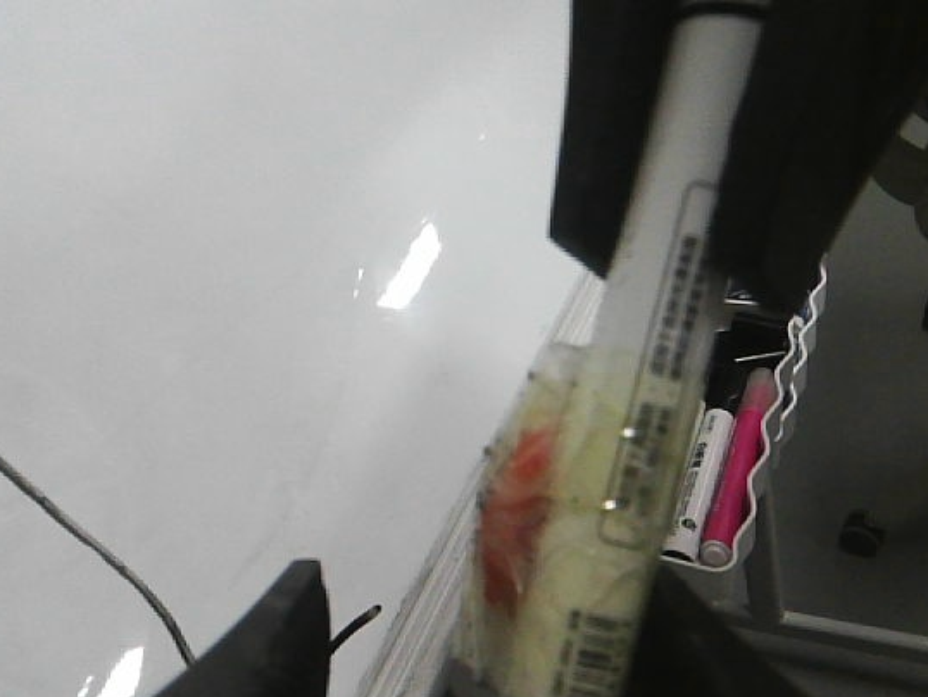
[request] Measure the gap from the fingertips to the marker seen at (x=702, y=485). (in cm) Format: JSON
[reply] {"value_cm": 34.5}
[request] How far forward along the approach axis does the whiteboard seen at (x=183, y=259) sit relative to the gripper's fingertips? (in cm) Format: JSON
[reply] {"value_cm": 15.4}
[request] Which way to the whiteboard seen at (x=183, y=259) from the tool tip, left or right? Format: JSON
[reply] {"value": "left"}
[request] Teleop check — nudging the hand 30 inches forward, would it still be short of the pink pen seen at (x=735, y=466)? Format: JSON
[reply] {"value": false}
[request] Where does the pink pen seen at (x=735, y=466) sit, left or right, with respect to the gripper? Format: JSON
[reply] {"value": "right"}
